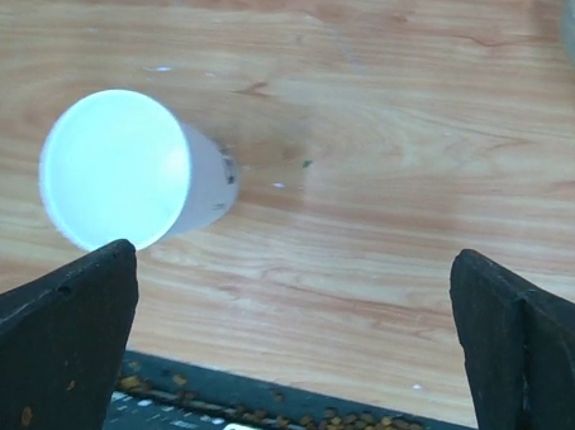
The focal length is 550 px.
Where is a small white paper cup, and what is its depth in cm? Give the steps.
Location: (138, 176)
Edges: (84, 250), (175, 118)
Span in pixels = sqrt((175 - 84)^2 + (250 - 118)^2) = 160 px
Physical span ≈ 8.7 cm
Depth = focal length * physical span / span in pixels = 550 * 8.7 / 160 = 29.9 cm
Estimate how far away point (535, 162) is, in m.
0.346
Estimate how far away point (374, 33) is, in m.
0.372
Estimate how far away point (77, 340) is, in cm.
11.1
